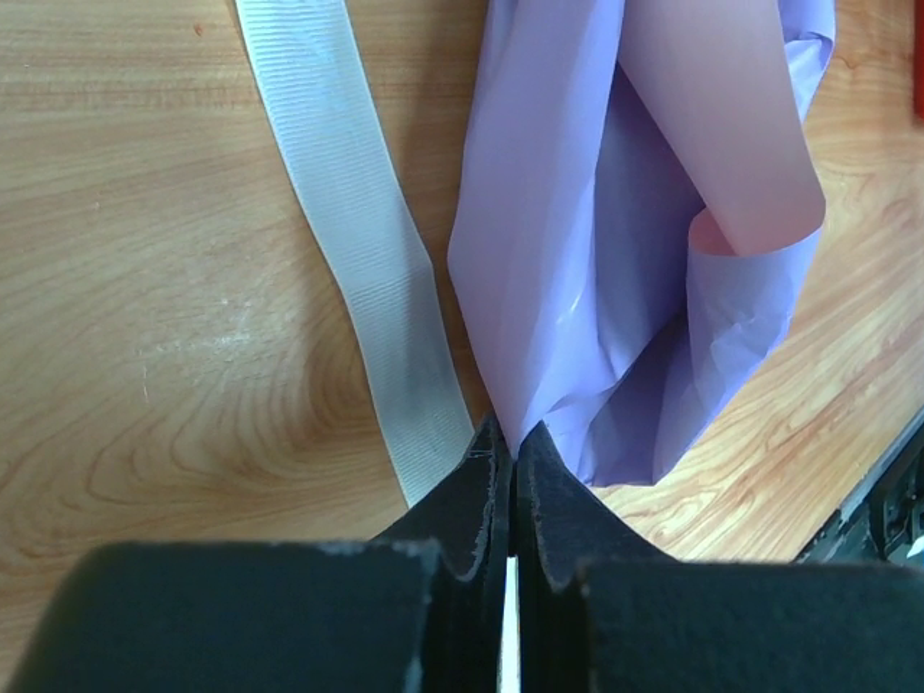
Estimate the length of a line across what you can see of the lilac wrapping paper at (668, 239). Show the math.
True size ≈ 8.3 cm
Endpoints: (455, 227), (815, 248)
Size in pixels = √((815 − 455)² + (248 − 227)²) = 361 px
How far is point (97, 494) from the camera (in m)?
0.107
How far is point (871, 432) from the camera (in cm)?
40.5
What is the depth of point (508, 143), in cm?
13.5
